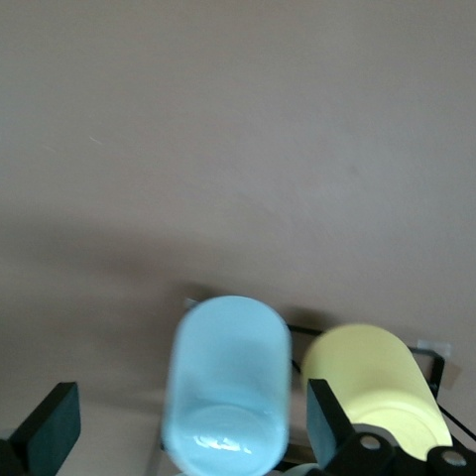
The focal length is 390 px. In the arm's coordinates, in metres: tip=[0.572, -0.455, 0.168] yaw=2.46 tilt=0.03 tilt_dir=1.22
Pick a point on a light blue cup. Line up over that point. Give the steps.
Light blue cup: at (226, 416)
Where the gripper would land: (200, 337)
Gap right in the image ≈ 0.013 m
Gap up in the image ≈ -0.026 m
Image right, in the arm's axes = (cos(yaw), sin(yaw)) = (cos(2.46), sin(2.46)) = (-0.777, 0.630)
Image up, in the arm's axes = (-sin(yaw), cos(yaw)) = (-0.630, -0.777)
Move = gap right · image right + gap up · image up = 0.013 · (-0.777, 0.630) + (-0.026) · (-0.630, -0.777) = (0.006, 0.028) m
Target = tip + move = (0.572, -0.455) + (0.006, 0.028) = (0.578, -0.427) m
Distance to move = √(0.006² + 0.028²) = 0.029 m
Lined up before the move (within 0.02 m)? 0.029 ≥ 0.02, so no
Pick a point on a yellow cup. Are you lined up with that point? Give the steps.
Yellow cup: at (373, 376)
Where the gripper would land: (200, 337)
Gap right in the image ≈ 0.093 m
Gap up in the image ≈ -0.016 m
Image right, in the arm's axes = (cos(yaw), sin(yaw)) = (cos(2.46), sin(2.46)) = (-0.777, 0.630)
Image up, in the arm's axes = (-sin(yaw), cos(yaw)) = (-0.630, -0.777)
Move = gap right · image right + gap up · image up = 0.093 · (-0.777, 0.630) + (-0.016) · (-0.630, -0.777) = (-0.062, 0.071) m
Target = tip + move = (0.572, -0.455) + (-0.062, 0.071) = (0.510, -0.384) m
Distance to move = √((-0.062)² + 0.071²) = 0.094 m
Lined up (within 0.02 m)? 0.094 ≥ 0.02, so no
